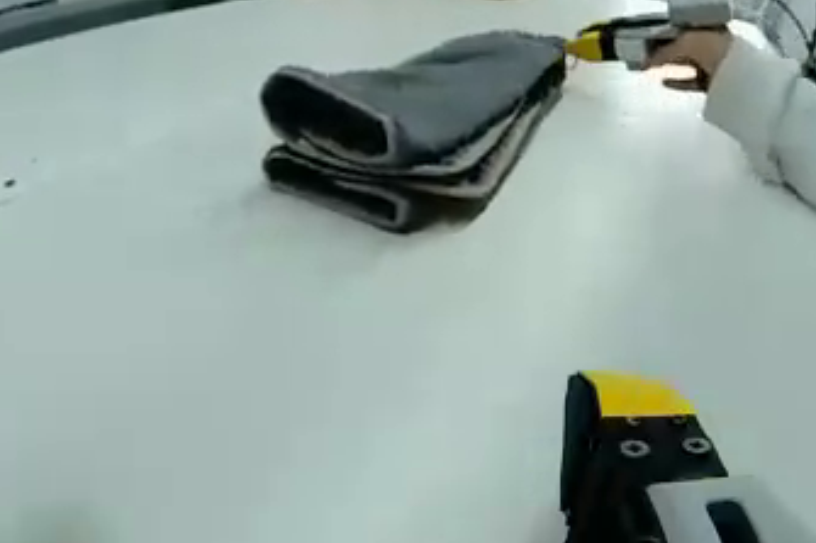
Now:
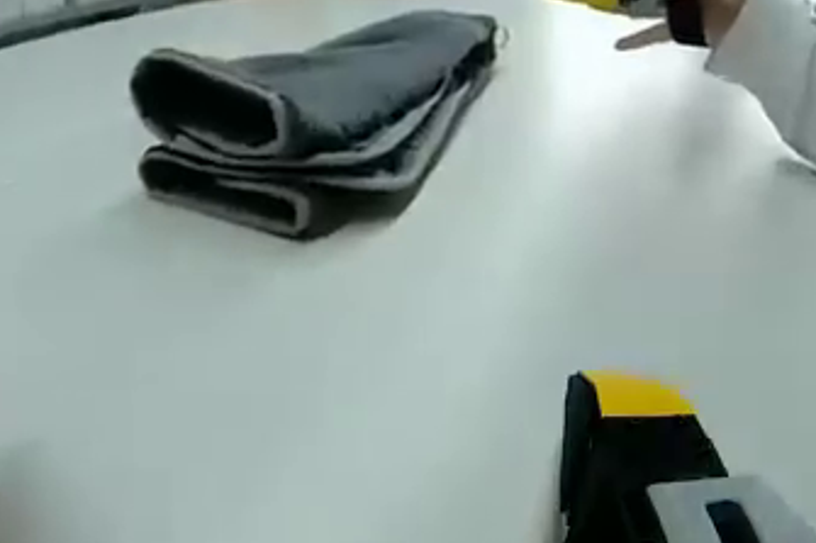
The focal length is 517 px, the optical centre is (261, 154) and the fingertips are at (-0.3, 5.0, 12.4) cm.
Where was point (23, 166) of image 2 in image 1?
[144, 154]
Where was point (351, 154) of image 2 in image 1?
[443, 167]
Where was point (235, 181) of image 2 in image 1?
[347, 182]
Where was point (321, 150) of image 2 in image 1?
[419, 163]
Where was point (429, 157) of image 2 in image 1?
[504, 168]
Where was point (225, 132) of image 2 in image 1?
[341, 140]
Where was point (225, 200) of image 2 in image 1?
[336, 196]
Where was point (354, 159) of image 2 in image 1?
[444, 171]
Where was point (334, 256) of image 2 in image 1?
[425, 252]
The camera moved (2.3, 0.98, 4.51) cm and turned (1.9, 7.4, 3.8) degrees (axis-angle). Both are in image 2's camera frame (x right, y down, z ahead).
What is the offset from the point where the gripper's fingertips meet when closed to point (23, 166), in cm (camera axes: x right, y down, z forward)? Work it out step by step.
Same point in image 1: (144, 154)
Lens distortion: too large to triangulate
Depth ≈ 31.9 cm
Right of the camera ≈ -15.9 cm
Down from the camera ≈ 0.8 cm
From the fingertips = (right, down, depth) - fingertips = (-15.9, 0.8, 31.9) - (-0.3, 5.0, 12.4) = (-15.6, -4.2, 19.5) cm
Between the fingers? no
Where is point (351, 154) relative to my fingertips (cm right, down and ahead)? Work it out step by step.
Same point in image 1: (443, 167)
Lens distortion: too large to triangulate
Depth ≈ 22.4 cm
Right of the camera = (x - centre x) · depth / focal length = (351 - 261) · 22.4 / 517 = 3.9 cm
Down from the camera = (y - centre y) · depth / focal length = (154 - 154) · 22.4 / 517 = 0.0 cm
From the fingertips = (right, down, depth) - fingertips = (3.9, 0.0, 22.4) - (-0.3, 5.0, 12.4) = (4.2, -5.0, 10.0) cm
Between the fingers? no
